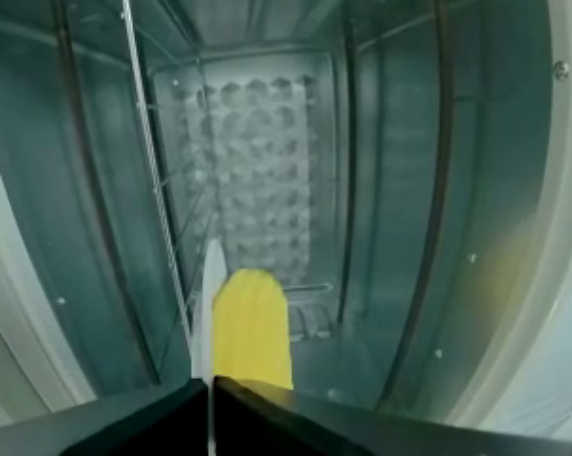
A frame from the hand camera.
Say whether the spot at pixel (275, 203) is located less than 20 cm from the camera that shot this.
Nope
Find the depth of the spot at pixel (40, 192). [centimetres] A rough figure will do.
The spot at pixel (40, 192) sits about 9 cm away.
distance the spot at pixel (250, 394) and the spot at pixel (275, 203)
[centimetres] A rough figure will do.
Roughly 25 cm.
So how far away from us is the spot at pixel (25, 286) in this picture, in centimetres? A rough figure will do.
Looks like 8 cm.
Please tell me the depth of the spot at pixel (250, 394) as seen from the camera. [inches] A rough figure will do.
3 in or so.
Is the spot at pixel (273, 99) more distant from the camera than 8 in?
Yep
